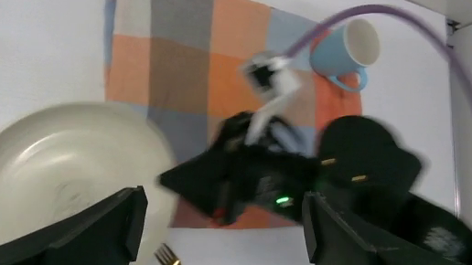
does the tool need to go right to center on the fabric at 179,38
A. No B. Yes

A

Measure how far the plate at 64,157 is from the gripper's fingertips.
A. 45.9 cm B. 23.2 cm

B

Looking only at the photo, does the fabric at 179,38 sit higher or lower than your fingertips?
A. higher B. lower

A

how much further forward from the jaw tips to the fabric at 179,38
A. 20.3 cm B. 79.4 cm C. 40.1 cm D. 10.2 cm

C

